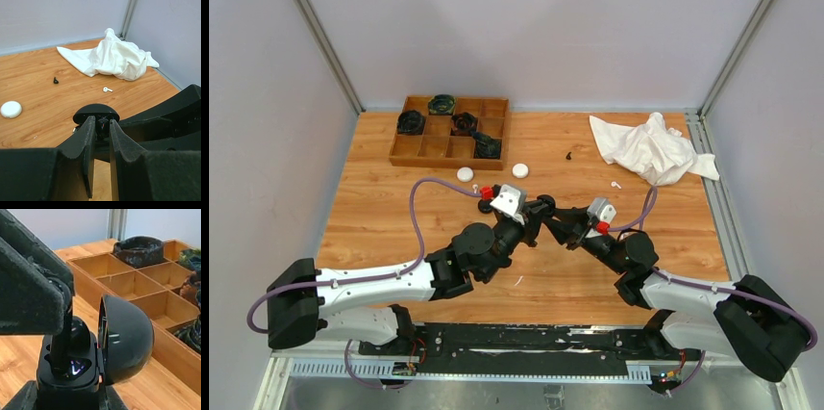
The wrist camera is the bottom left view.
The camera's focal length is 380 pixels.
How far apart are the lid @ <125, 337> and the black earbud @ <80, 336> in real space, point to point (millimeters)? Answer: 23
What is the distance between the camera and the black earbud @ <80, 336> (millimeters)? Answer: 135
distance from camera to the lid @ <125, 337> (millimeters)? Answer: 117
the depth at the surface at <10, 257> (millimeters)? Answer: 104
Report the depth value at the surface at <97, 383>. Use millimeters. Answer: 117
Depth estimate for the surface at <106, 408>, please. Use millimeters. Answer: 112
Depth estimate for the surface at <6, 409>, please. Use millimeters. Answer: 109
